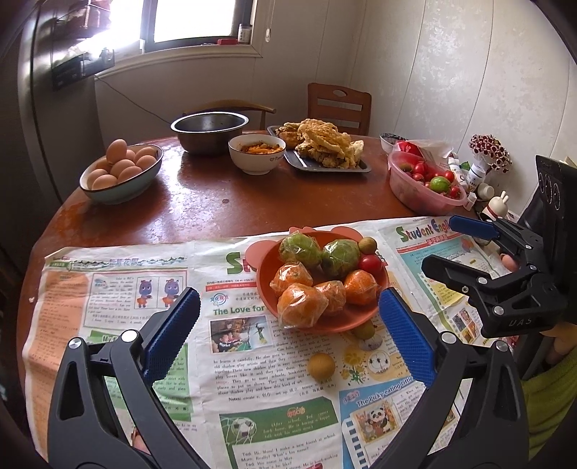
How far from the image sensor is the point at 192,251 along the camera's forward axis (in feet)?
0.859

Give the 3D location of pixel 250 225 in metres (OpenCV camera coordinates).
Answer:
(-0.056, -0.008, 0.325)

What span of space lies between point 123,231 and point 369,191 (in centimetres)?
46.8

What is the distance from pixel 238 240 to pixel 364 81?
4.446ft

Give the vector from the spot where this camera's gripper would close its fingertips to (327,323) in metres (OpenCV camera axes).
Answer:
(0.040, 0.060, 0.083)

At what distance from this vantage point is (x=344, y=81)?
1203mm

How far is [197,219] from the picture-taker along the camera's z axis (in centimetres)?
31.7

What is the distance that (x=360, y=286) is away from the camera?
224 mm

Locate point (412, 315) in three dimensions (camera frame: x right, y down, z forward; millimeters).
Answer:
(54, 37, 82)

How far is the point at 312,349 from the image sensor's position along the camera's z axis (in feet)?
0.661

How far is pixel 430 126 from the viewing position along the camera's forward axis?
81.5cm

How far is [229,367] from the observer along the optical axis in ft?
0.577

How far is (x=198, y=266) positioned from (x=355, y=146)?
0.457 meters

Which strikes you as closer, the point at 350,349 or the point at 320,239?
the point at 350,349

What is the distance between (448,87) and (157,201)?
45.63 inches

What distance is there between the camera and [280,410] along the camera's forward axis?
15.2 cm

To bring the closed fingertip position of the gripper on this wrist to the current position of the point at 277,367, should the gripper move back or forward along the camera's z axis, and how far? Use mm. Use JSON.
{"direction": "forward", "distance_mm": 53}

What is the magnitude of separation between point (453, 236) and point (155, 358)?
0.501 m

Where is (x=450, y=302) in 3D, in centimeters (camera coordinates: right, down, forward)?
(24.2, 10.8, 25.6)

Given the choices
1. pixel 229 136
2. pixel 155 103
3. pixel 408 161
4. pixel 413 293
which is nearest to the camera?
pixel 413 293

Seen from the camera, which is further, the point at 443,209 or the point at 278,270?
the point at 443,209

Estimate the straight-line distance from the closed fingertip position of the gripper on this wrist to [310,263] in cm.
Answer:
11.8

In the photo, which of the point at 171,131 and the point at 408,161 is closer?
the point at 408,161

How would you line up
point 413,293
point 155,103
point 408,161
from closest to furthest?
1. point 413,293
2. point 408,161
3. point 155,103

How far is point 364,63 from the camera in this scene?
3.415 ft

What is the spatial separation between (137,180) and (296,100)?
1.171 meters

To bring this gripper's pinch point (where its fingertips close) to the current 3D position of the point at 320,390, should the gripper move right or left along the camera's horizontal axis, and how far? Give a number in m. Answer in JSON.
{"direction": "right", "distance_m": 0.030}
